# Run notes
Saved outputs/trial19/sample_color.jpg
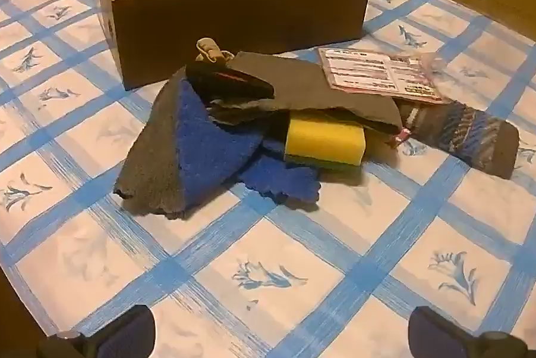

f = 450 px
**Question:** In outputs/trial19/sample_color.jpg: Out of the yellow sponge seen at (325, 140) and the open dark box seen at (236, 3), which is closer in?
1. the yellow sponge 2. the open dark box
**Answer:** 1. the yellow sponge

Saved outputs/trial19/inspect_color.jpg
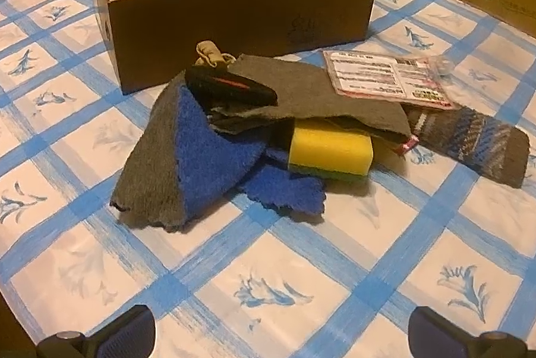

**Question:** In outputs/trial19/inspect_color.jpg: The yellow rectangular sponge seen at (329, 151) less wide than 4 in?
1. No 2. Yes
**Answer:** 2. Yes

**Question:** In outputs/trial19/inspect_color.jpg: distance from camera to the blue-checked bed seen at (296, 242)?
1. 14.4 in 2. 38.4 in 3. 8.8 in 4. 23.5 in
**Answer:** 1. 14.4 in

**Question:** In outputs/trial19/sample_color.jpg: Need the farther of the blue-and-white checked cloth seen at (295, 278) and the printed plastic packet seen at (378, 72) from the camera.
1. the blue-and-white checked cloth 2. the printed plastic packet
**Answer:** 2. the printed plastic packet

